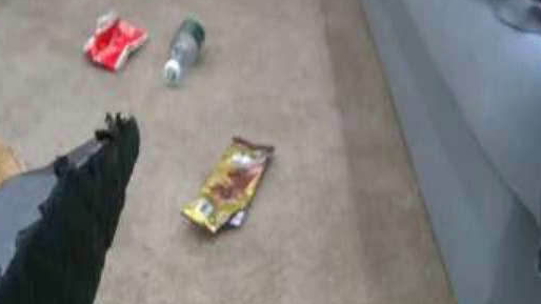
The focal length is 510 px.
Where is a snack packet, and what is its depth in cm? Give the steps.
Position in the image: (227, 191)
Edge pixels: (213, 170), (252, 199)
Apparent size = √((252 - 213)² + (199 - 170)²) = 49 px
Physical size ≈ 7.8 cm
Distance from the camera = focal length · physical size / apparent size = 510 · 7.8 / 49 = 81.2 cm
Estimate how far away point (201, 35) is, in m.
1.128
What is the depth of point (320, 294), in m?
0.659
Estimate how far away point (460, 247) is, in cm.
64.3
